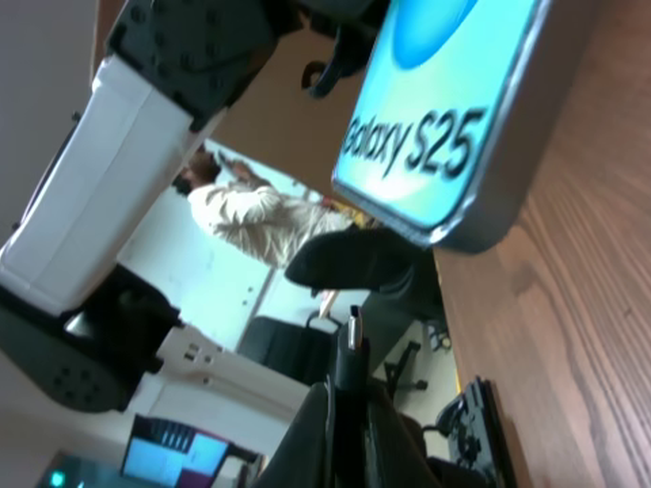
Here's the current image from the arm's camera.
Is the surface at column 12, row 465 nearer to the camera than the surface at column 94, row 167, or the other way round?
the surface at column 94, row 167

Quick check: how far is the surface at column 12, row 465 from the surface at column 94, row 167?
~4.25 m

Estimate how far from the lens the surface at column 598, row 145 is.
~0.49 m

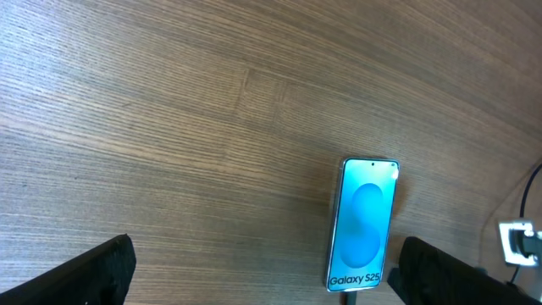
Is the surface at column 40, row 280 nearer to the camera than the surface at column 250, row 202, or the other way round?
the surface at column 40, row 280

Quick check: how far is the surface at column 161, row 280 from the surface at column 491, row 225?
~0.42 m

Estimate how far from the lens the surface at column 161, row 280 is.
~0.24 m

